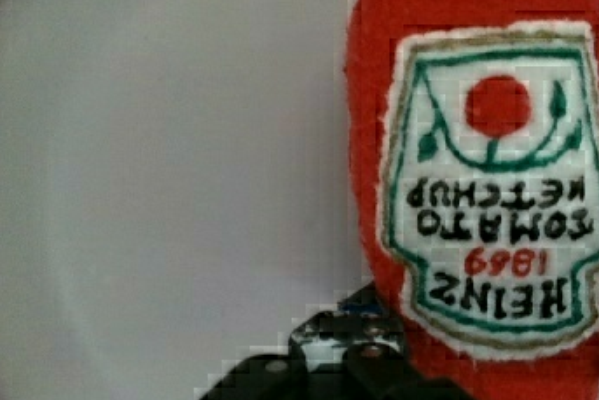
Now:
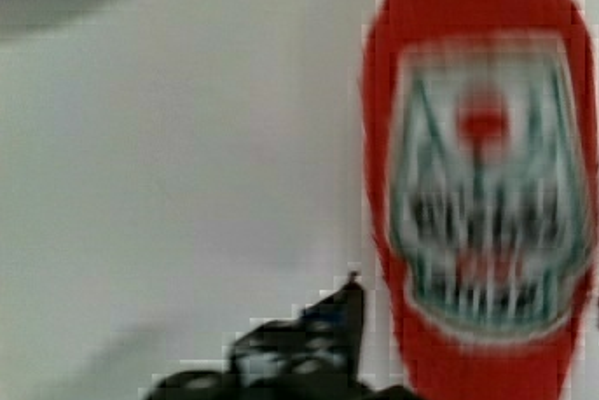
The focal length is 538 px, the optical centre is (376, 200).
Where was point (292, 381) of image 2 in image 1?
on the gripper
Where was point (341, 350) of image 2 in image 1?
on the gripper
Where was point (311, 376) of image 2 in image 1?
on the gripper
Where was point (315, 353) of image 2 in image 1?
on the gripper
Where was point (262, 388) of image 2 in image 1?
on the gripper
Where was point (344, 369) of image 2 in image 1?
on the gripper
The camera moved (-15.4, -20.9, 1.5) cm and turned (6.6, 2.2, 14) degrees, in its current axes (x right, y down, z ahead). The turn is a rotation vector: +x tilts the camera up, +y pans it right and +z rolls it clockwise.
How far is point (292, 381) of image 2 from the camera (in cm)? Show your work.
In image 1: it moves with the camera, so can't triangulate
Depth ≈ 10.0 cm
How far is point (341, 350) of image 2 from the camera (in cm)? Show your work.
In image 1: it moves with the camera, so can't triangulate
Depth ≈ 11.2 cm
